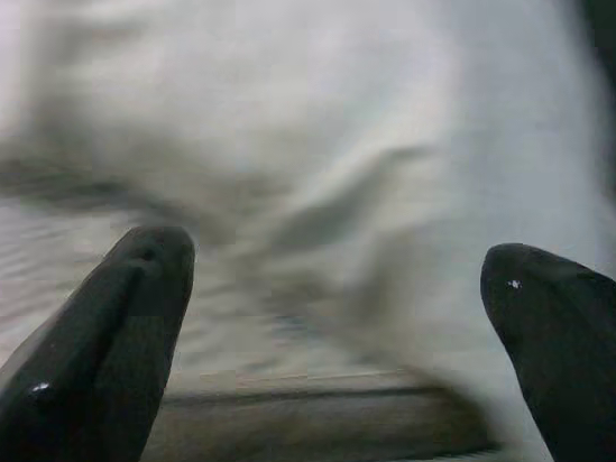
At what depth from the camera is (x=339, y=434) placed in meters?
0.25

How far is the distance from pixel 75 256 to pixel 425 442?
0.736 ft

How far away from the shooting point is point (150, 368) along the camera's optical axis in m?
0.08

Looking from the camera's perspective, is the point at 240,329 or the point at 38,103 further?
the point at 240,329

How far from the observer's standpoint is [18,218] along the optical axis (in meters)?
0.24

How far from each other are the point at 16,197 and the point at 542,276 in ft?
0.83

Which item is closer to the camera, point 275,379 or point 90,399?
point 90,399

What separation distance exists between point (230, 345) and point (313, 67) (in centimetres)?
14.1

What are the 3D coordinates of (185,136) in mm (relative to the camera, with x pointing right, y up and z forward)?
(-48, 38, 182)

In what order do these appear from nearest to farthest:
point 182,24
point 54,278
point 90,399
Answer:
point 90,399, point 182,24, point 54,278

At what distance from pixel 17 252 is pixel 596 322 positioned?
24.5 cm

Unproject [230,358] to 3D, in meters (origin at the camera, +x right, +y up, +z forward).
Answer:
(-0.038, -0.064, 0.229)

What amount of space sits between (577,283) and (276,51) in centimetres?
13.7

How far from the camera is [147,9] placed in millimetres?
183

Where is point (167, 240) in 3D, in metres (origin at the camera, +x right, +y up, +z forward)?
(-0.027, -0.002, 0.090)

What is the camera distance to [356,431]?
250 mm

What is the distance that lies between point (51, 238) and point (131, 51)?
0.370 ft

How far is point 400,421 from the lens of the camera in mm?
256

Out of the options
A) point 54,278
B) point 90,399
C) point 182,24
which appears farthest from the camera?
point 54,278

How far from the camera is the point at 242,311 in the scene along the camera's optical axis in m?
0.25

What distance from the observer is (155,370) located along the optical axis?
81 millimetres

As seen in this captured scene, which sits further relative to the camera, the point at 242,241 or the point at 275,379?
the point at 275,379

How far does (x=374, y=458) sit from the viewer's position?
0.27 m
